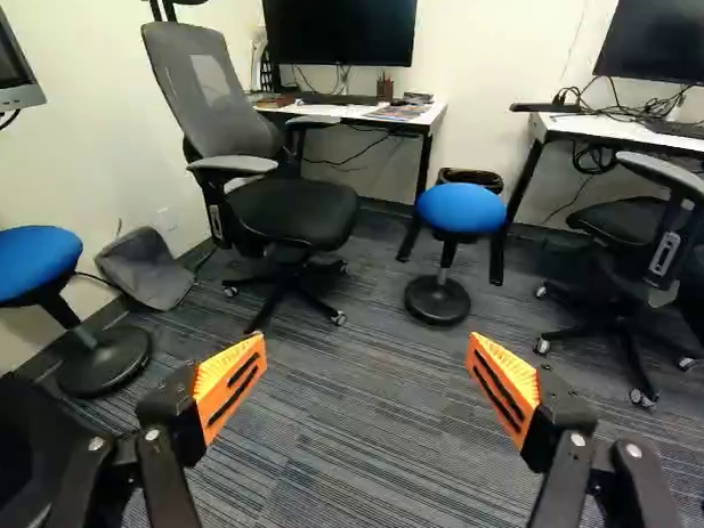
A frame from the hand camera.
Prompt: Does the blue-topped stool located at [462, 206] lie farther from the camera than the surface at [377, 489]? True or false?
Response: True.

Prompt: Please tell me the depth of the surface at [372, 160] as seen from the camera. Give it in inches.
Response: ~78.3 inches.

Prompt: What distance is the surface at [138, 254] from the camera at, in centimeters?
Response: ~129.5 centimeters.

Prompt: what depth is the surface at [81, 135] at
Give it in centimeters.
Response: ~106.1 centimeters.

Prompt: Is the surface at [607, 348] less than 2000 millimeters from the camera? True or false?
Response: True.

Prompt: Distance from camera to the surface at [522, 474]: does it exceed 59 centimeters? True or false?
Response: True.

